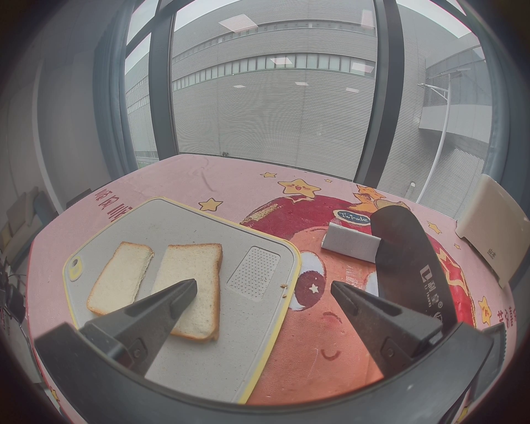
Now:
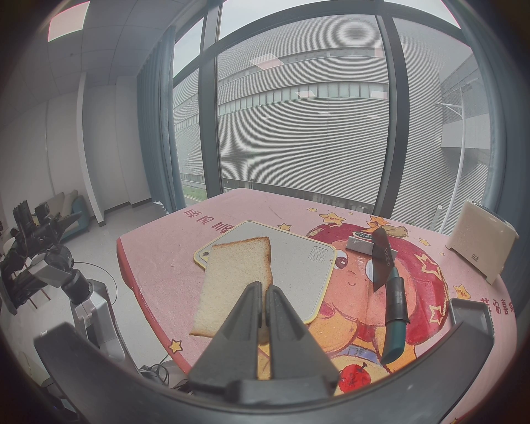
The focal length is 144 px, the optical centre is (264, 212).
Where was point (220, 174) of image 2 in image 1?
[176, 147]
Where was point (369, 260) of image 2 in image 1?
[371, 275]
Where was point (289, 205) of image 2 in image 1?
[234, 170]
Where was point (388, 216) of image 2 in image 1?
[374, 188]
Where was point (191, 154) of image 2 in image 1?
[144, 125]
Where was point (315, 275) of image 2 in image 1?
[233, 340]
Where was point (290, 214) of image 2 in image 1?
[231, 182]
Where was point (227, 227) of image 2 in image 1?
[125, 211]
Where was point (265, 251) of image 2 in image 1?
moved
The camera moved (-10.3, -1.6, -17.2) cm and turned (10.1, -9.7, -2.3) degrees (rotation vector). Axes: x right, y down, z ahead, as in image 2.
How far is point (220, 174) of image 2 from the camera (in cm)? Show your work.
Same point in image 1: (176, 147)
Lens distortion: too large to triangulate
Depth by eye ≈ 144.5 cm
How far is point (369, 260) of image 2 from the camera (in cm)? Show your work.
Same point in image 1: (371, 275)
Lens distortion: too large to triangulate
Depth by eye ≈ 25.8 cm
